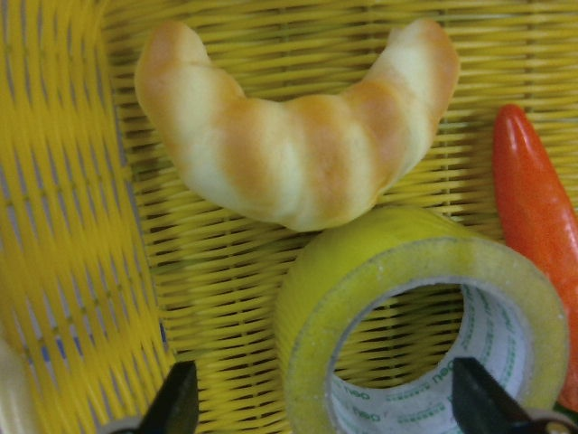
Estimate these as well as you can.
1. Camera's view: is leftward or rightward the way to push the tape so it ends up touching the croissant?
Leftward
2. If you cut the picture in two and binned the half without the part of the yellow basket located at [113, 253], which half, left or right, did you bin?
Right
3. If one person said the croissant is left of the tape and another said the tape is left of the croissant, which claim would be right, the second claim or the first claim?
The first claim
